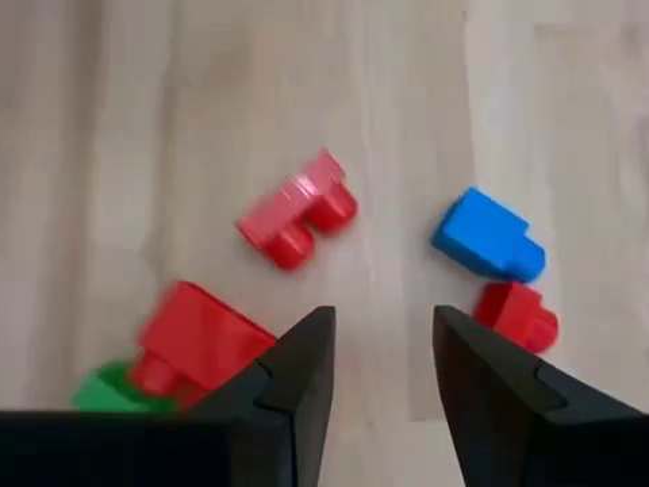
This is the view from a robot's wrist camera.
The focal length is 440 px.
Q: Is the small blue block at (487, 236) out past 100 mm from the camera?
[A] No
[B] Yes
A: [B]
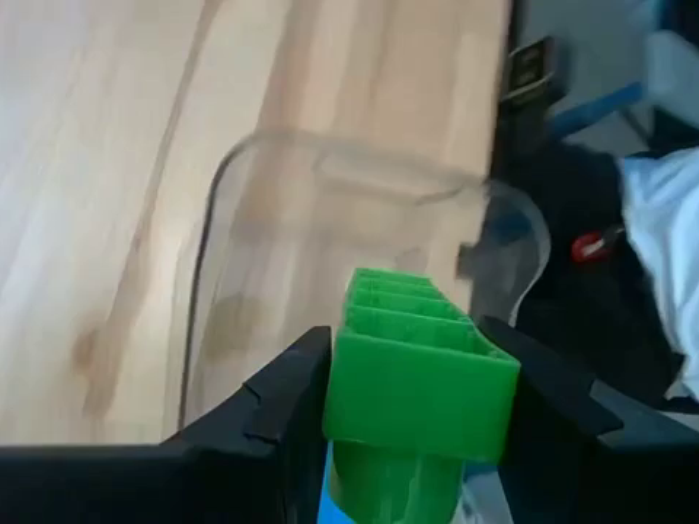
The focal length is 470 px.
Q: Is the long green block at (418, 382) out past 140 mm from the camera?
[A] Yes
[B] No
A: [B]
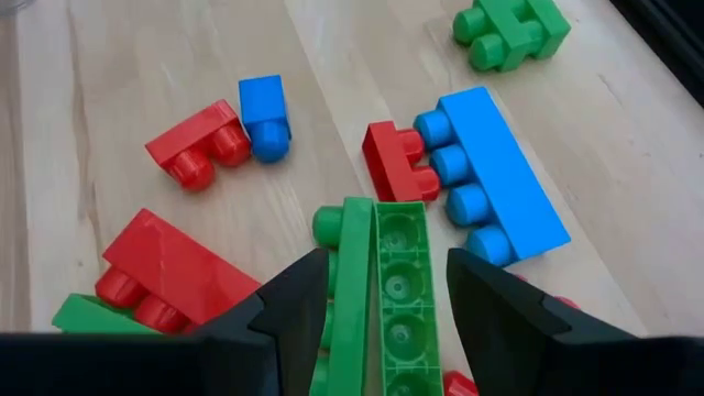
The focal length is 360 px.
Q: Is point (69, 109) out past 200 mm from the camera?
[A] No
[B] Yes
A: [B]
